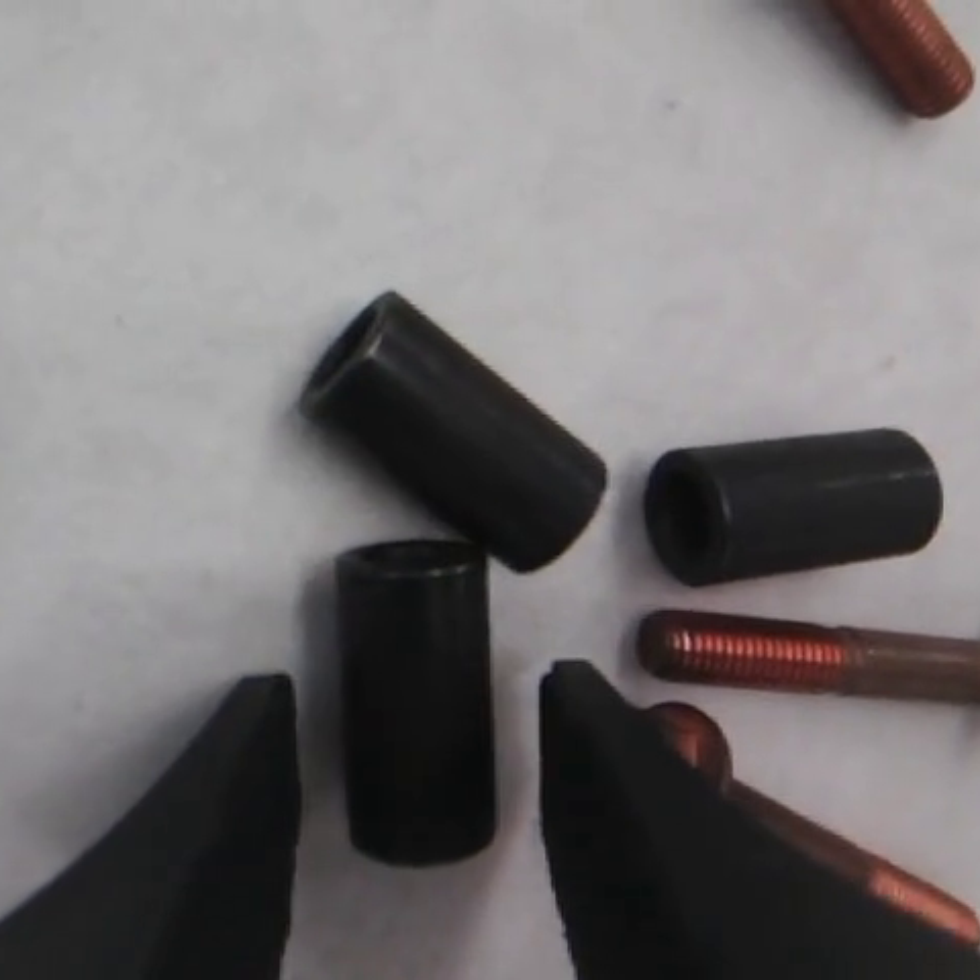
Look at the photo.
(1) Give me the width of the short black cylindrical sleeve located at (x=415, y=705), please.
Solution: around 1.7 cm
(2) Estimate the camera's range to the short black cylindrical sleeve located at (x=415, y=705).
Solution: around 10.8 cm
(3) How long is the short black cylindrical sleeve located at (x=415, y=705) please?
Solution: around 3.5 cm
